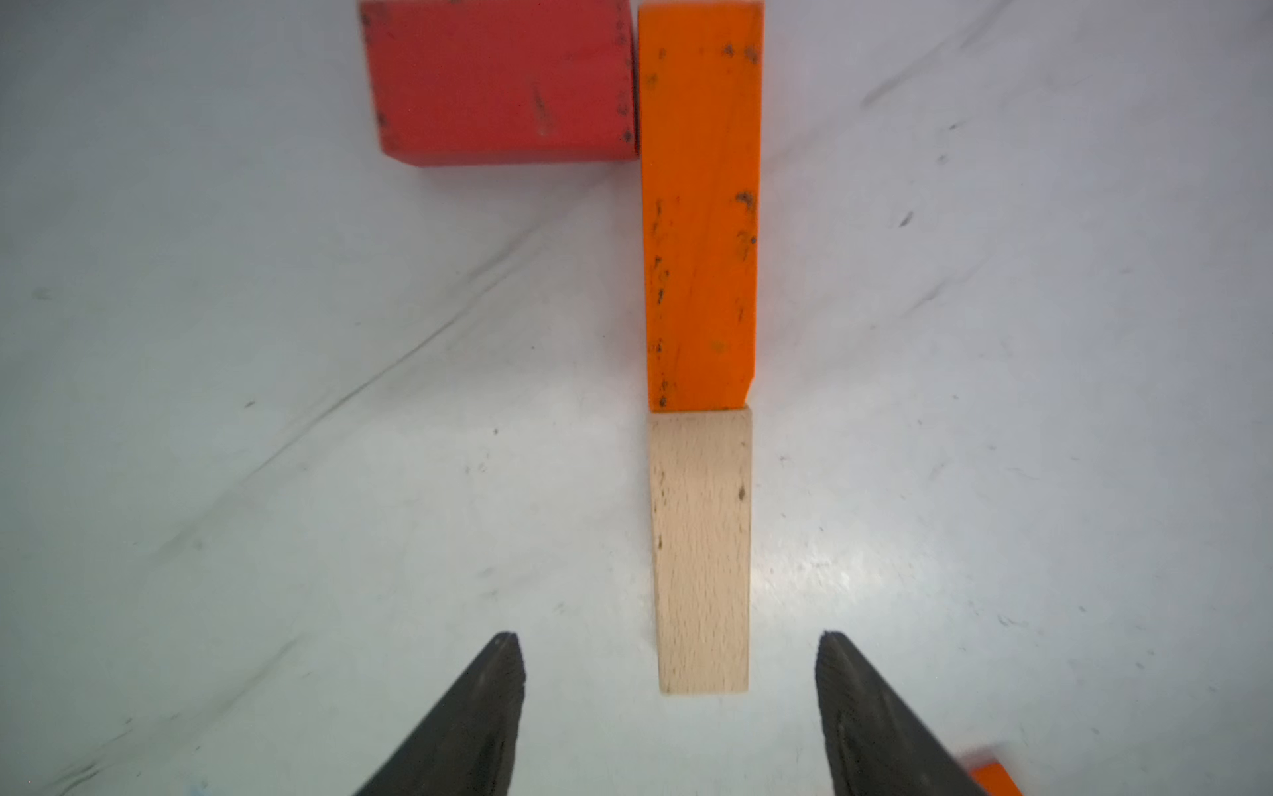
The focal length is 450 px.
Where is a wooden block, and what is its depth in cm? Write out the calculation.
Pixel: (700, 443)
Edge pixels: (654, 552), (749, 550)
Size in the image = √((749 − 654)² + (552 − 550)²) = 95 px
Physical size ≈ 2.7 cm
Distance = focal length × physical size ÷ size in the image = 450 × 2.7 ÷ 95 = 12.8 cm
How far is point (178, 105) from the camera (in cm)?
10.8
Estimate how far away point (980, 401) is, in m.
0.128
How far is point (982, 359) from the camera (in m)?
0.125
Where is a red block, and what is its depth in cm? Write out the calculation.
Pixel: (501, 81)
Edge pixels: (371, 83), (633, 75)
Size in the image = √((633 − 371)² + (83 − 75)²) = 262 px
Physical size ≈ 5.6 cm
Distance = focal length × physical size ÷ size in the image = 450 × 5.6 ÷ 262 = 9.6 cm
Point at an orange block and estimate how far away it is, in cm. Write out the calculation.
Pixel: (700, 40)
Edge pixels: (643, 206), (758, 206)
Size in the image = 758 − 643 = 115 px
Physical size ≈ 2.6 cm
Distance = focal length × physical size ÷ size in the image = 450 × 2.6 ÷ 115 = 10.2 cm
